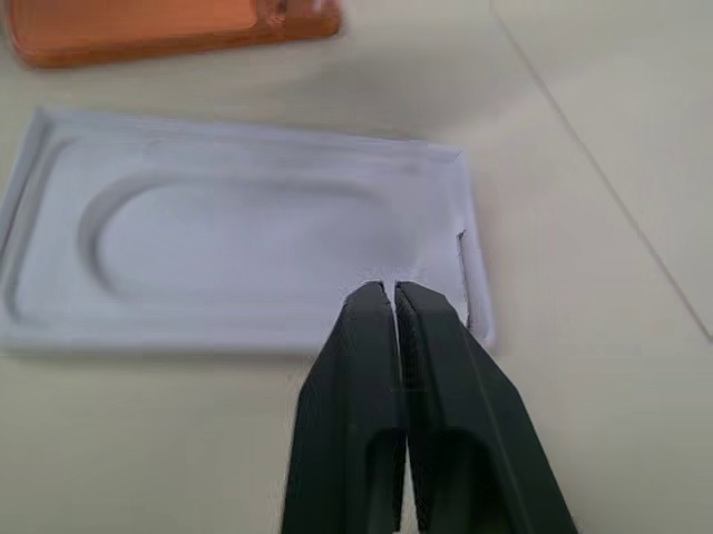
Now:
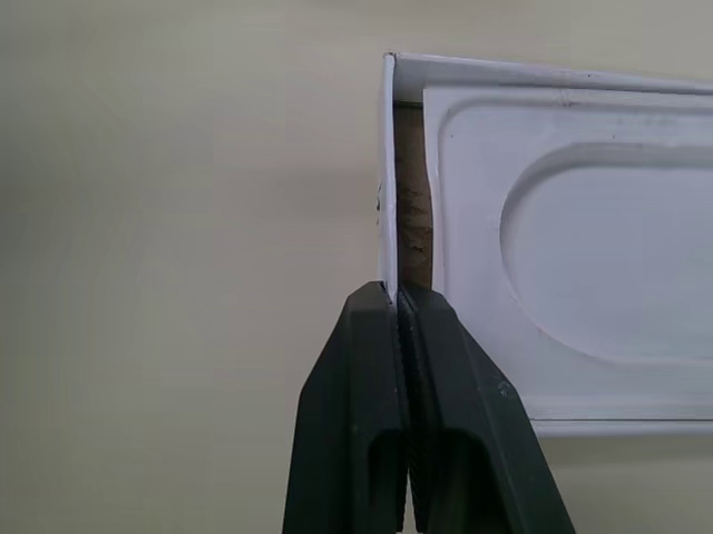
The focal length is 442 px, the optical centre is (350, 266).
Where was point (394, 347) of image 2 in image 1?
on the gripper
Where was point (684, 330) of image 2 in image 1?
hidden
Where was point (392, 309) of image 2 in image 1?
on the gripper
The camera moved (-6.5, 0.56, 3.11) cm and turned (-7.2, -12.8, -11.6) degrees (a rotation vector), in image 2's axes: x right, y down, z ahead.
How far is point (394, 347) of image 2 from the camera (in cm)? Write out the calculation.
In image 1: it moves with the camera, so can't triangulate
Depth by eye ≈ 7.0 cm
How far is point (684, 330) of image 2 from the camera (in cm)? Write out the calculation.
In image 1: hidden, so can't triangulate
Depth by eye ≈ 10.4 cm
